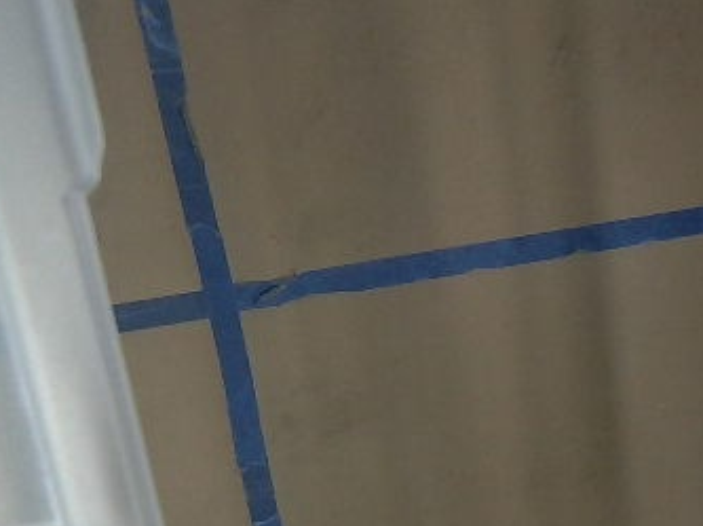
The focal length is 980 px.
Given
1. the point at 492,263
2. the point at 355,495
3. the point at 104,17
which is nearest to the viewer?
the point at 104,17

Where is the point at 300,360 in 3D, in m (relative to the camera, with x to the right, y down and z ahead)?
(-0.017, 0.033, 0.340)

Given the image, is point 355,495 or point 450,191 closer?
point 450,191

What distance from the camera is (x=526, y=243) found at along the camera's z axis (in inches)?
13.05

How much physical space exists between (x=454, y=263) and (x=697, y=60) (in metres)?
0.105

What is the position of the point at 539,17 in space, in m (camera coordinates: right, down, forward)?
(0.060, -0.079, 0.311)

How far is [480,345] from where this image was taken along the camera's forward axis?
1.119 feet

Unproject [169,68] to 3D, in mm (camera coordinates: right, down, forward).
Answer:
(-56, -60, 313)

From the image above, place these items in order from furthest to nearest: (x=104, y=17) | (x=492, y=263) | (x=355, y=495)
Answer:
(x=355, y=495) → (x=492, y=263) → (x=104, y=17)

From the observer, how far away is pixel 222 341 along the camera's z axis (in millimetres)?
338

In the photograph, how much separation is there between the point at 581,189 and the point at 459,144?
0.045 metres

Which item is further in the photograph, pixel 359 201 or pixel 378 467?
pixel 378 467

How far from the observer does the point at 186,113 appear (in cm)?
31.7

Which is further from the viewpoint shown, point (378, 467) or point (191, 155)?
point (378, 467)

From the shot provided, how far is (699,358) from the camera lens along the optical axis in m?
0.345

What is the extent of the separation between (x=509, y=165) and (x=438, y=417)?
9.3cm

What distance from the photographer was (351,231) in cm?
32.8

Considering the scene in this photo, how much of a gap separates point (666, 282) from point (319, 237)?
122 mm

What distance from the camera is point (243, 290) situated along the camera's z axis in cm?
33.3

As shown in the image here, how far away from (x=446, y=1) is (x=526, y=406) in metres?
0.144

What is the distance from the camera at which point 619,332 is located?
1.120ft

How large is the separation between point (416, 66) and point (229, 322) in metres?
0.106

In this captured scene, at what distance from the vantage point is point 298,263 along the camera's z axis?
33.1cm
